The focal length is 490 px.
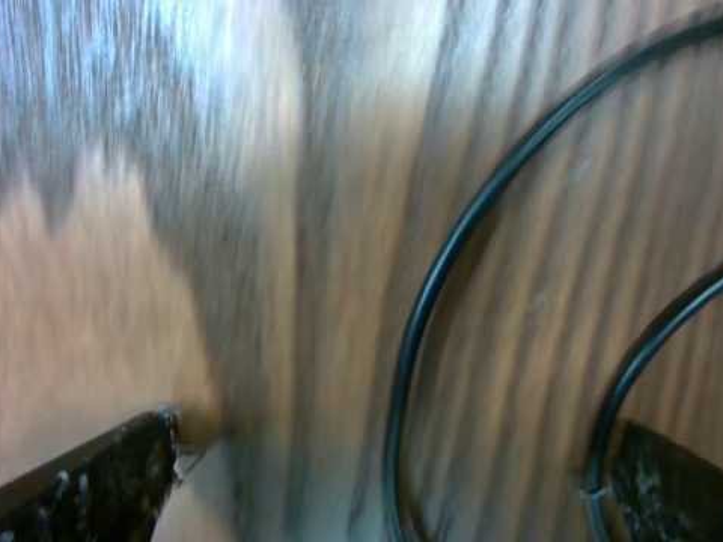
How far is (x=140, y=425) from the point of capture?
0.089 metres

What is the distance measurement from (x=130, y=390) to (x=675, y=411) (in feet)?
0.372

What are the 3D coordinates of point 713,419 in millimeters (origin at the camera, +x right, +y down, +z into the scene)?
(73, 31, 94)

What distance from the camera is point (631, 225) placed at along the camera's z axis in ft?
0.286

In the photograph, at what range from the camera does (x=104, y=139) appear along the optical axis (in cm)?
9.4

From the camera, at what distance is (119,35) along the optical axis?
88 millimetres

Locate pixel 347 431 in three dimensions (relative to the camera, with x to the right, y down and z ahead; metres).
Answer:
(-0.003, 0.034, 0.103)

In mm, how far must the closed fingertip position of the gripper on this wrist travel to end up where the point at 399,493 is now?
17

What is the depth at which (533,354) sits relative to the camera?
0.095 meters

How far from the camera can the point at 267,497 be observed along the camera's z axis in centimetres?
10.9

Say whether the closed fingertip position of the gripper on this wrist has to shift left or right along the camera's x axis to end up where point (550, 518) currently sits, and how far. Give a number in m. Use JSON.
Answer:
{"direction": "right", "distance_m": 0.035}

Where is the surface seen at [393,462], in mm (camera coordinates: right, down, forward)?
(7, 40, 102)

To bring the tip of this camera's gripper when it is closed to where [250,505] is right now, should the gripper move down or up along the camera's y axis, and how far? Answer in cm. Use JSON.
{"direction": "down", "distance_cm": 1.8}

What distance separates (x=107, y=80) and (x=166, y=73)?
0.011 metres

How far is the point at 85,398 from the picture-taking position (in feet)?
0.354

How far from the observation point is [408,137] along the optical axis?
0.088m

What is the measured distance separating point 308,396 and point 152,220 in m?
0.046

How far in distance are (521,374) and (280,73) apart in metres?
0.073

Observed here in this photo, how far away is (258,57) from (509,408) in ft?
0.270

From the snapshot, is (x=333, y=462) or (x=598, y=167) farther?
(x=333, y=462)

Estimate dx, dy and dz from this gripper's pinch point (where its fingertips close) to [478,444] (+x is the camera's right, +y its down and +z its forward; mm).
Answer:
(18, 3, 6)

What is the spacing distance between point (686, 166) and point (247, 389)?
95 millimetres

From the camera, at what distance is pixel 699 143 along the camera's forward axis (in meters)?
0.083
